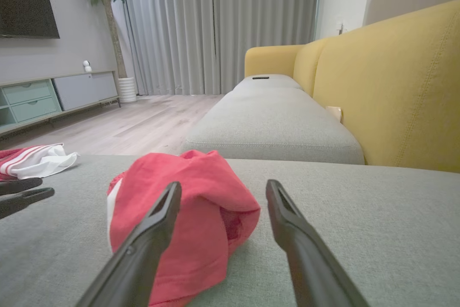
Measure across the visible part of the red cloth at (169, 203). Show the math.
Real size ≈ 12.5 cm
Edge pixels: (139, 159), (221, 280)
Apparent size = √((221 − 139)² + (280 − 159)²) = 146 px
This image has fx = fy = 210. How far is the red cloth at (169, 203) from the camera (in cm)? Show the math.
Distance from the camera = focal length × real size ÷ apparent size = 210 × 12.5 ÷ 146 = 18.0 cm
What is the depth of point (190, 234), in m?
0.156
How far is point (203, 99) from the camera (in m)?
3.302
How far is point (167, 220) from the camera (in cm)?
8.5
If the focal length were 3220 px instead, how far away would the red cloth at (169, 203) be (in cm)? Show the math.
Distance from the camera = focal length × real size ÷ apparent size = 3220 × 12.5 ÷ 146 = 275.7 cm
